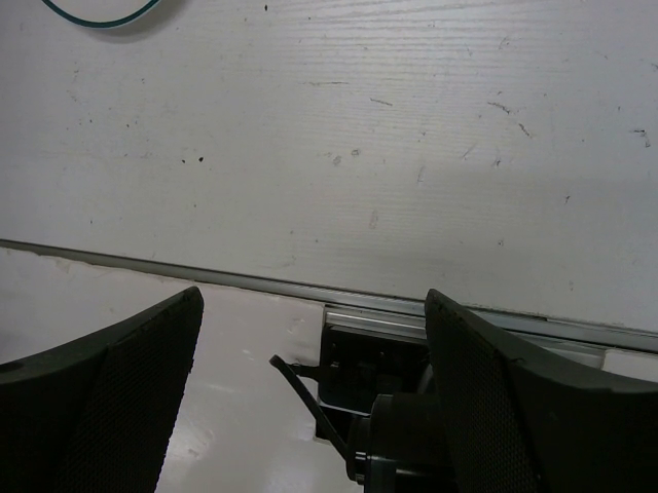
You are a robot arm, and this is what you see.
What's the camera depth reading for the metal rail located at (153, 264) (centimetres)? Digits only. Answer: 37.1
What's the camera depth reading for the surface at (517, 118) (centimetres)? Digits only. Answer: 26.3
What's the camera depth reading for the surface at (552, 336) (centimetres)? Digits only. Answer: 28.8
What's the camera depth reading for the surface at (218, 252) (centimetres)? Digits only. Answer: 34.8
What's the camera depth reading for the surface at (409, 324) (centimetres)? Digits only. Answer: 31.5
